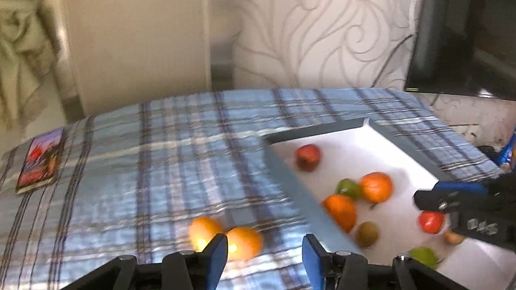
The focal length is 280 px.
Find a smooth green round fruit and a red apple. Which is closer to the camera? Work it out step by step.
Smooth green round fruit: at (347, 186), depth ≈ 28.8 cm
Red apple: at (308, 156), depth ≈ 32.8 cm
Comparison: 28.8 < 32.8
Closer to the camera: smooth green round fruit
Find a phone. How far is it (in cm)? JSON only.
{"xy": [41, 163], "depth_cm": 33.4}
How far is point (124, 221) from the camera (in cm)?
27.2
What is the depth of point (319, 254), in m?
0.109
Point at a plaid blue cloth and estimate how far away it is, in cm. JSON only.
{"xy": [146, 168], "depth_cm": 34.3}
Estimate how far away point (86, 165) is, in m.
0.344
